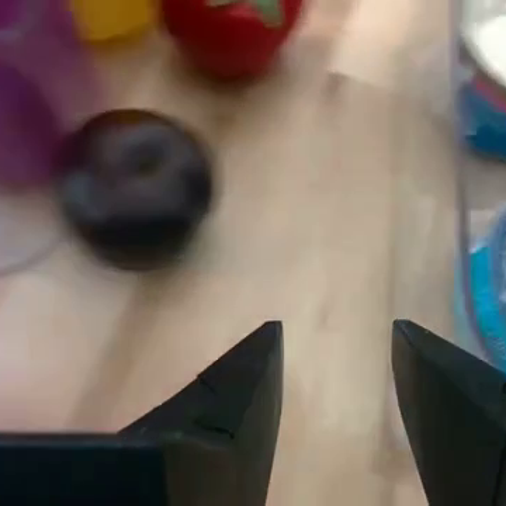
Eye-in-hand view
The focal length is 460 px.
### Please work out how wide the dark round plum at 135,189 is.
5.0 cm

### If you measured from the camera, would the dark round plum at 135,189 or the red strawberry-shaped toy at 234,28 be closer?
The dark round plum

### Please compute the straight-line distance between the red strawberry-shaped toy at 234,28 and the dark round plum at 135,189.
8.2 cm

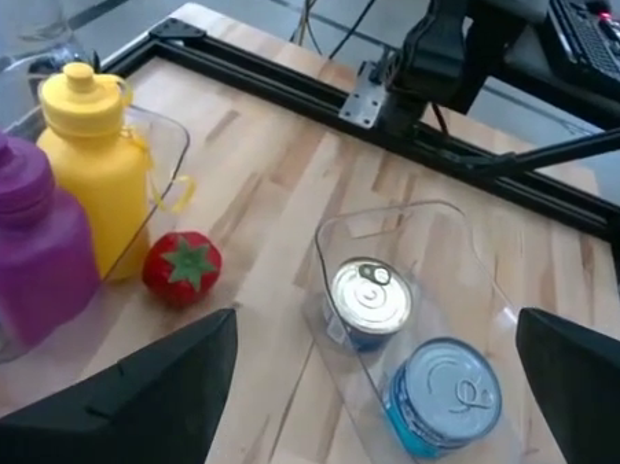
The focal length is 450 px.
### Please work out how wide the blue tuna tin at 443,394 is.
9.9 cm

